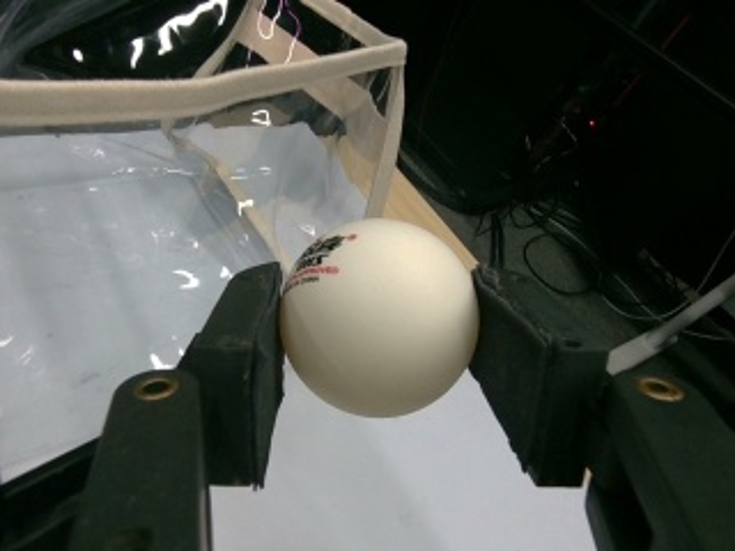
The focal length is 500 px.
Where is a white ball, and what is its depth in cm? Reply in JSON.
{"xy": [380, 313], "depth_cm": 8.6}
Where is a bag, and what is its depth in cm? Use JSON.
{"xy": [67, 198], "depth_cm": 37.3}
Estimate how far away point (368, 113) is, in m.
0.279
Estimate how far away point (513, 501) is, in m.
0.329
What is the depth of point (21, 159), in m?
0.379
